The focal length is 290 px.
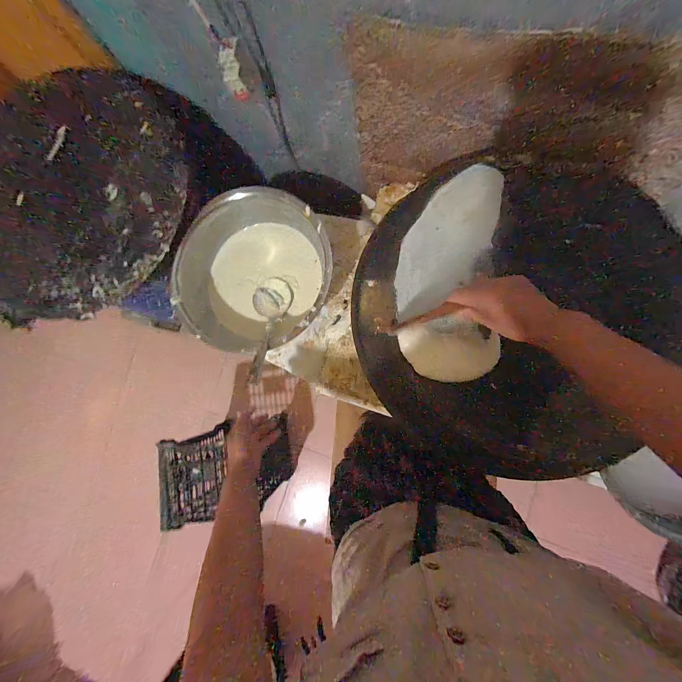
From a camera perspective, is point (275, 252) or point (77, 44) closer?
point (77, 44)

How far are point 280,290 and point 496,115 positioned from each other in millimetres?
588

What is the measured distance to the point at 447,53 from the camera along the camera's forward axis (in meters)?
0.506

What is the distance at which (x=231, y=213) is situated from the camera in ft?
2.571

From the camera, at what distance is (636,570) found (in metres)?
0.514

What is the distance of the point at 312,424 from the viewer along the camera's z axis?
1.262 metres

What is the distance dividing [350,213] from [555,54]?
55.1 cm

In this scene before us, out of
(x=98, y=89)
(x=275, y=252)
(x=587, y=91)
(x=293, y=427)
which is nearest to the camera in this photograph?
(x=587, y=91)

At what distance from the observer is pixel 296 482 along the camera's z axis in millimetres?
1218

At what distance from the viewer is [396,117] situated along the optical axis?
2.020ft

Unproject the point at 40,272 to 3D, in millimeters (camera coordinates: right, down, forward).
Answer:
(-435, -100, 422)

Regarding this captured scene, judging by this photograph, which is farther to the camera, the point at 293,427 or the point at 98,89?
the point at 293,427

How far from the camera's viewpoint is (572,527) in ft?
1.991

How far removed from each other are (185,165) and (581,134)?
2.594ft

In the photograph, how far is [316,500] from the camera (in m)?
1.202

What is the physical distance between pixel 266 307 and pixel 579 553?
869mm

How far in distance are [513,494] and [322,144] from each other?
3.354 feet

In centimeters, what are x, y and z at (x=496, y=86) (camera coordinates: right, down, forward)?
(27.5, -45.2, 51.7)

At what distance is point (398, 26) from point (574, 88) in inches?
12.02

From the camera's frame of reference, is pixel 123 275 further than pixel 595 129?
Yes

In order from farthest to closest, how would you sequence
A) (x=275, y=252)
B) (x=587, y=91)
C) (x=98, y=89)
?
(x=275, y=252)
(x=98, y=89)
(x=587, y=91)

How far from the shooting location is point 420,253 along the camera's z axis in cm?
49.5

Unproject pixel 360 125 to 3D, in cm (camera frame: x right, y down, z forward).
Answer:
(4.4, -49.7, 67.2)
